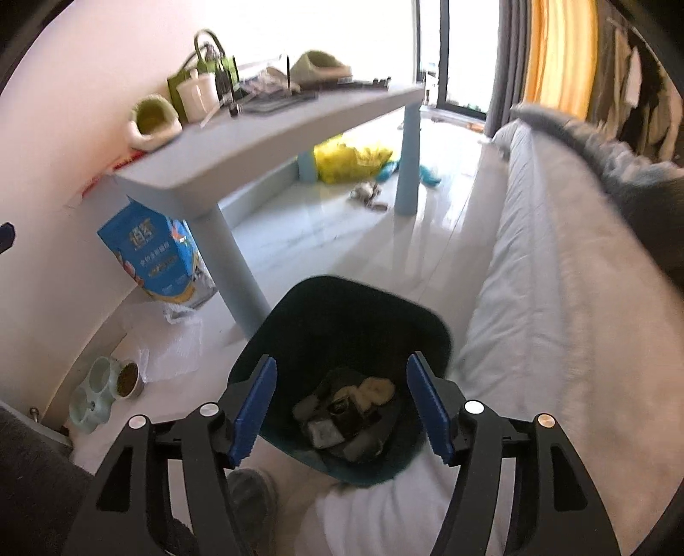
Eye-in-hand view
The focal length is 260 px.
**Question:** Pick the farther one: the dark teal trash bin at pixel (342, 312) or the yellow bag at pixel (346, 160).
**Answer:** The yellow bag

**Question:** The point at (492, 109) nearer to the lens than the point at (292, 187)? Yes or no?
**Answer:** No

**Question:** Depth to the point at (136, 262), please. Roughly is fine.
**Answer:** 51 cm

